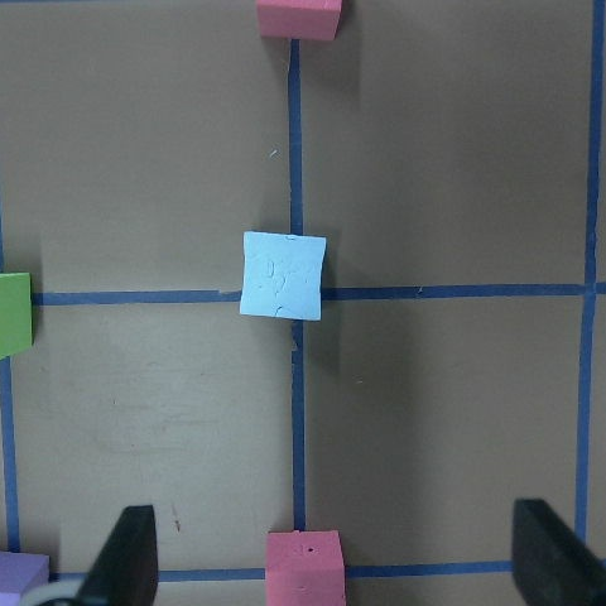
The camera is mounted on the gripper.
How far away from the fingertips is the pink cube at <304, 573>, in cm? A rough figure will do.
approx. 32 cm
